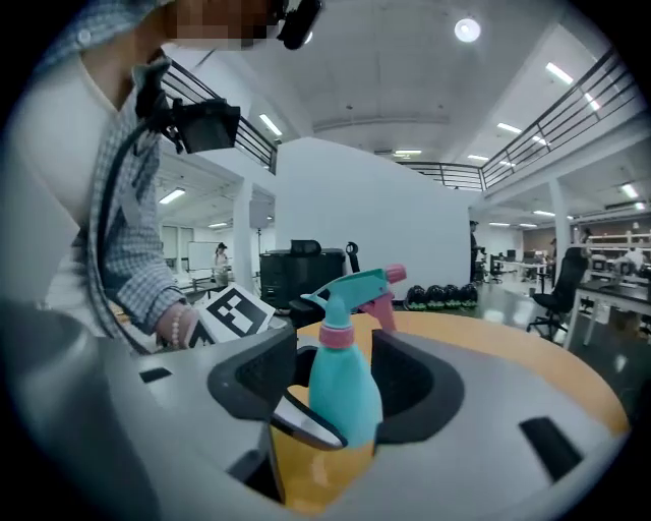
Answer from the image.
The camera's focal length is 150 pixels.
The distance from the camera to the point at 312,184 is 2.7 m.
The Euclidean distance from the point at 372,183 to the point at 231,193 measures 2.9 m.
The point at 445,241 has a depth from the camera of 2.4 m.
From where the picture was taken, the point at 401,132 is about 4.2 m away.
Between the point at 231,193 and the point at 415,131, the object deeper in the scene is the point at 415,131.
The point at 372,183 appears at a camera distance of 2.5 m.
